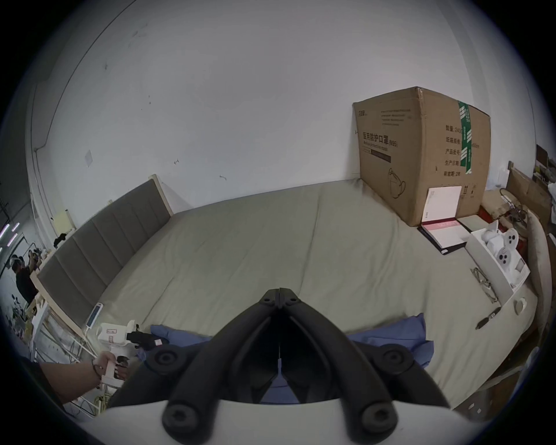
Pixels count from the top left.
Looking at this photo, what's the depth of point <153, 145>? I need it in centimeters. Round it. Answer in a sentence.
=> From where the picture was taken, point <153, 145> is about 95cm away.
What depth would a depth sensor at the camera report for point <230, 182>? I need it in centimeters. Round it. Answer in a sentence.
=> From the viewpoint of this photo, point <230, 182> is 109cm away.
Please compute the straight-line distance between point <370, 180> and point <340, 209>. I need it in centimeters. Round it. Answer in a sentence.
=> Point <370, 180> and point <340, 209> are 35cm apart.
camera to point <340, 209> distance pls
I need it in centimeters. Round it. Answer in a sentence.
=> Along the camera's viewing axis, point <340, 209> is 70cm out.
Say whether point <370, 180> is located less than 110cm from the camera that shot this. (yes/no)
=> yes
